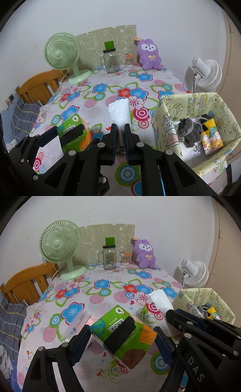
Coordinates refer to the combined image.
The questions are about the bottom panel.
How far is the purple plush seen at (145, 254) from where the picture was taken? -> Roughly 0.504 metres.
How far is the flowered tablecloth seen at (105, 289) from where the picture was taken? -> Roughly 0.359 metres.
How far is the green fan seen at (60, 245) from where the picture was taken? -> Roughly 0.285 metres.
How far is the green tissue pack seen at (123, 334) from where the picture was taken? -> Roughly 0.104 metres.
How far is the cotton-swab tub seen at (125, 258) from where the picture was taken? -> Roughly 0.543 metres.
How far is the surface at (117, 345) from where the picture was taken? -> Roughly 0.095 metres.
